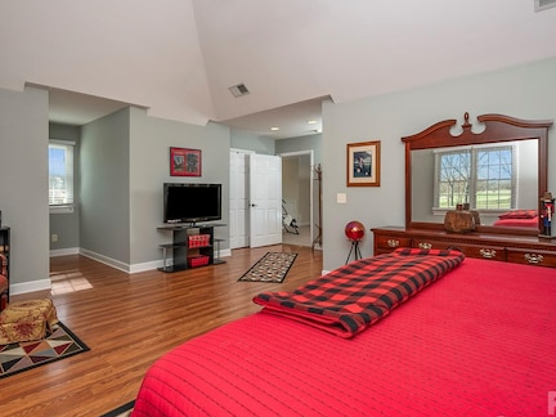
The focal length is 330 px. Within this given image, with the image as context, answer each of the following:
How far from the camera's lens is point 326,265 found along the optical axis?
4.67m

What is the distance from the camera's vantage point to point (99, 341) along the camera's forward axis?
8.72ft

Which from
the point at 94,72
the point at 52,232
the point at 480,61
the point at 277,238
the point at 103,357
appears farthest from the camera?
the point at 277,238

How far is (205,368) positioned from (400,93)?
3843 mm

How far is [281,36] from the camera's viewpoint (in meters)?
3.68

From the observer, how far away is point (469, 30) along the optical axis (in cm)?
299

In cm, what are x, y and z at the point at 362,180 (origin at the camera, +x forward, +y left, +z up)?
(423, -106, 36)

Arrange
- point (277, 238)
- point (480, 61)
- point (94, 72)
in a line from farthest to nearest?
1. point (277, 238)
2. point (94, 72)
3. point (480, 61)

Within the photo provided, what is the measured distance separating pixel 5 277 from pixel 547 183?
16.0ft

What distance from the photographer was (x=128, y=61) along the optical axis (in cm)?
403

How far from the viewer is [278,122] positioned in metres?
6.07

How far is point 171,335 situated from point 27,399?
104cm

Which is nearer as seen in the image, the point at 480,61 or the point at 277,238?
the point at 480,61

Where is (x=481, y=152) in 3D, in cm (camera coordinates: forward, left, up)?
(338, -206, 58)

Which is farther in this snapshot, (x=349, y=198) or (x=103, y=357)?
(x=349, y=198)

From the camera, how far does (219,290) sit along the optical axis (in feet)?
13.2

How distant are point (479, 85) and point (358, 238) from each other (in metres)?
2.06

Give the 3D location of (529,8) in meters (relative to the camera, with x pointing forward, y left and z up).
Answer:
(2.68, -2.04, 1.64)

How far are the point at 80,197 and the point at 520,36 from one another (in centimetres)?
695

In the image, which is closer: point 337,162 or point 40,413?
point 40,413

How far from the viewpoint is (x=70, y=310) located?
330cm

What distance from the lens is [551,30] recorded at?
277 cm

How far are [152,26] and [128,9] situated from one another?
33cm
